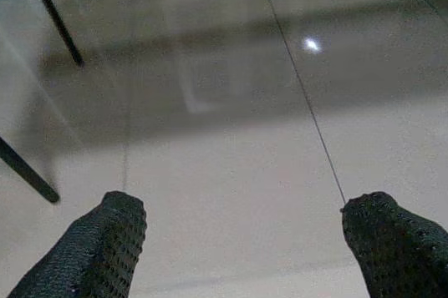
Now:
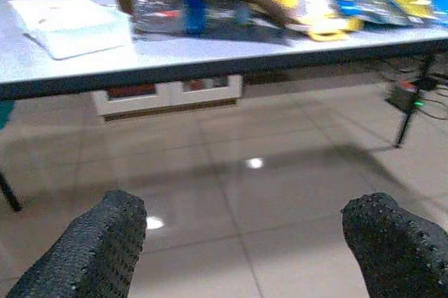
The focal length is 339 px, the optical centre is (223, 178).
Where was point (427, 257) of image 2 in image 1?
on the gripper
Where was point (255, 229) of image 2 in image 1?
[320, 84]
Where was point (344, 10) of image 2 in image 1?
out of view
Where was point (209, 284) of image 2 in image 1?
[271, 134]
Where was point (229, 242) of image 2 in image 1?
[292, 96]
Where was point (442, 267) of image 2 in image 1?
on the gripper
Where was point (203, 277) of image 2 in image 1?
[265, 127]
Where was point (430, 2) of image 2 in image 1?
out of view
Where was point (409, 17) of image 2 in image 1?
out of view
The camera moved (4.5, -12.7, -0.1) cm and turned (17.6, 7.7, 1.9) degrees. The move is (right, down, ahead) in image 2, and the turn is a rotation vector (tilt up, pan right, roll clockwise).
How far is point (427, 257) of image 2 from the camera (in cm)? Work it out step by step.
Match in image 1: it moves with the camera, so can't triangulate
Depth by eye ≈ 6.8 cm
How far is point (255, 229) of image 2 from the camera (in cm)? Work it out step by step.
Match in image 1: (320, 84)
Lens distortion: small
Corrected for the turn = (320, 84) rotated by (-17.6, -7.7, -1.9) degrees = (268, 189)
Parallax in y = 189 − 229 = -40 px
Pixels from centre = 189 − 178 = 11 px
Depth = (focal length × move down − pixels from centre × move ahead) ÷ parallax = (339 × (-12.7) − 11 × (-0.1)) ÷ (-40) = (-4305.3 − (-1.1)) ÷ (-40) = -4304.2 ÷ (-40) = 107.6 cm
